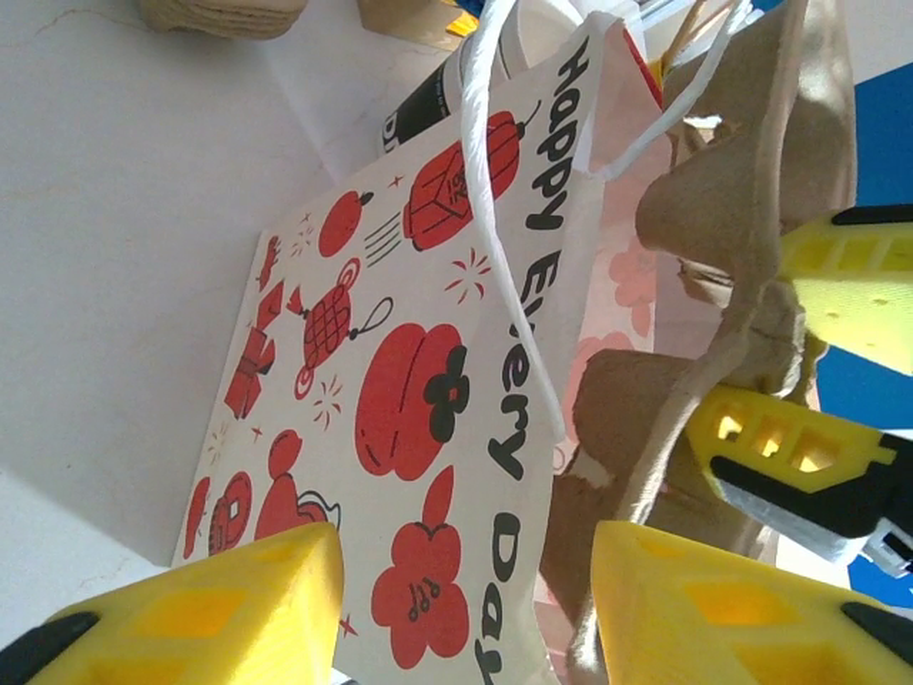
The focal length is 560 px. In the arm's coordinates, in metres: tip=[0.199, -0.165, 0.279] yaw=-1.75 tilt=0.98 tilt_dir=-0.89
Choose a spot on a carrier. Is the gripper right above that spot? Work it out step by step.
Carrier: pixel (741, 186)
Spot straight below the gripper: (103, 503)
Gap right in the image: about 0.069 m
Gap up in the image: about 0.081 m
Image right, in the arm's axes = (cos(yaw), sin(yaw)) = (cos(-1.75), sin(-1.75)) = (-0.178, -0.984)
Image up, in the arm's axes = (-sin(yaw), cos(yaw)) = (0.984, -0.178)
Move = gap right * image right + gap up * image up = 0.069 * (-0.178, -0.984) + 0.081 * (0.984, -0.178) = (0.067, -0.082) m
New position = tip + move = (0.199, -0.165) + (0.067, -0.082) = (0.266, -0.247) m
Length of the move = sqrt(0.067^2 + (-0.082)^2) = 0.106 m
Lined up (within 0.02 m)? 0.106 >= 0.02, so no
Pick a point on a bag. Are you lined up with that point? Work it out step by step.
Bag: pixel (414, 386)
Spot straight below the gripper: (103, 503)
Gap right in the image: about 0.041 m
Gap up in the image: about 0.040 m
Image right, in the arm's axes = (cos(yaw), sin(yaw)) = (cos(-1.75), sin(-1.75)) = (-0.178, -0.984)
Image up, in the arm's axes = (-sin(yaw), cos(yaw)) = (0.984, -0.178)
Move = gap right * image right + gap up * image up = 0.041 * (-0.178, -0.984) + 0.040 * (0.984, -0.178) = (0.032, -0.047) m
New position = tip + move = (0.199, -0.165) + (0.032, -0.047) = (0.231, -0.212) m
Length of the move = sqrt(0.032^2 + (-0.047)^2) = 0.057 m
Lined up (within 0.02 m)? 0.057 >= 0.02, so no
